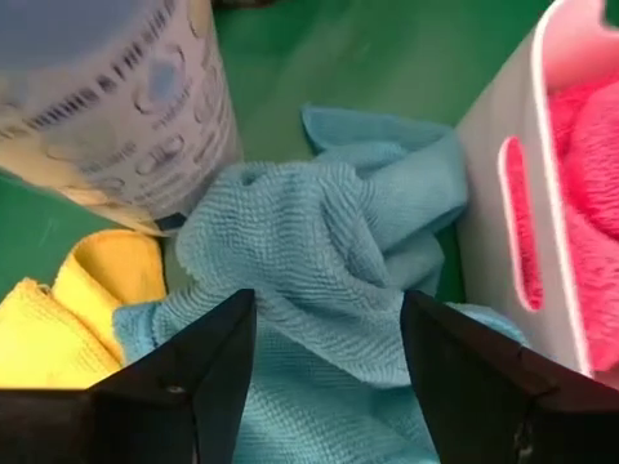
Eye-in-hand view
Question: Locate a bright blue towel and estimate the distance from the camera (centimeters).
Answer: [312, 245], 11.8 centimeters

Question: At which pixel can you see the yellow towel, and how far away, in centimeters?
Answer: [43, 328], 17.0 centimeters

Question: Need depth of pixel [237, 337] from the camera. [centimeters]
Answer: Approx. 8.2 centimeters.

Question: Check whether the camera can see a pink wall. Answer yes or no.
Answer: No.

